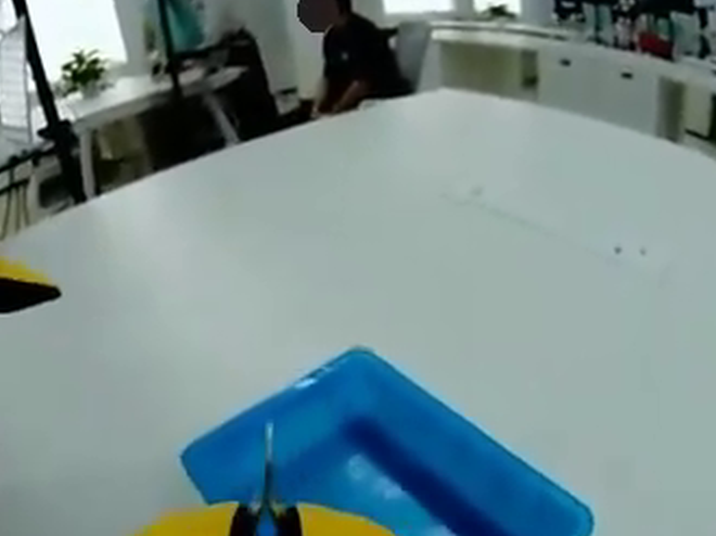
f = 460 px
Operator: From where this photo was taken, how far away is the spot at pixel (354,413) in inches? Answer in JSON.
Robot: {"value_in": 10.8}
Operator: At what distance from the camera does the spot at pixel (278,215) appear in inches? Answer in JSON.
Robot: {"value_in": 21.5}
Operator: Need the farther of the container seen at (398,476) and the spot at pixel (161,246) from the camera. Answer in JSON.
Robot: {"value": "spot at pixel (161,246)"}
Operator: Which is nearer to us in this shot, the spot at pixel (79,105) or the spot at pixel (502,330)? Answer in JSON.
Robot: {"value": "spot at pixel (502,330)"}
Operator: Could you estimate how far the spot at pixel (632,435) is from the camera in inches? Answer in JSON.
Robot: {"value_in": 9.9}
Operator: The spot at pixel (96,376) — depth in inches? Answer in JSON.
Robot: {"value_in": 12.5}
